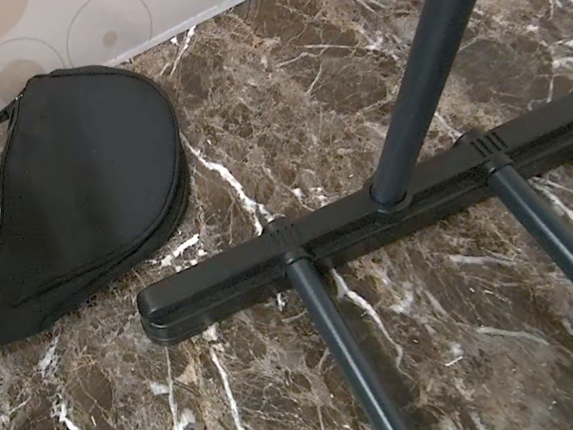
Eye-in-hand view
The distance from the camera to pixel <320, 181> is 45 centimeters.
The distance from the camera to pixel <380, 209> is 39 centimeters.
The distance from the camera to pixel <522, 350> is 39 centimeters.
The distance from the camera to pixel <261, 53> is 53 centimeters.
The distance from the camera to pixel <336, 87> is 51 centimeters.
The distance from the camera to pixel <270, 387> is 36 centimeters.
